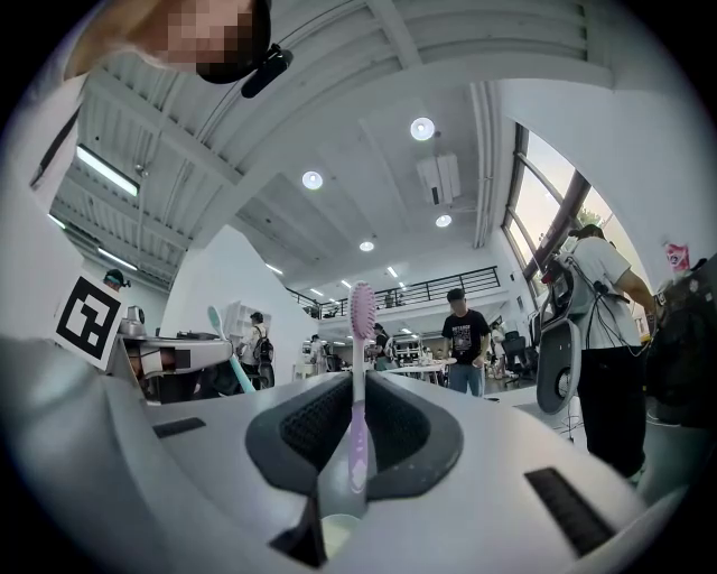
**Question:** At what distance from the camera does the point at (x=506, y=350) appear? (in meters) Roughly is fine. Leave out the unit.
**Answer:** 2.68

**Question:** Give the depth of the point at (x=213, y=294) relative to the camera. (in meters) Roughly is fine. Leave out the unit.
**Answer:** 2.65

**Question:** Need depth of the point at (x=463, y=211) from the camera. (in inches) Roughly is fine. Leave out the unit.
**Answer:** 190

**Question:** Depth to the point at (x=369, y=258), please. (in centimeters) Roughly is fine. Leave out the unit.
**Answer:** 696

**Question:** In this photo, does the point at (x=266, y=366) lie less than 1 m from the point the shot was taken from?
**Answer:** Nope

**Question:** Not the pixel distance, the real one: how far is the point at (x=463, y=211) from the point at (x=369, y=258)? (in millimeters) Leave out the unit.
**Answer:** 3941

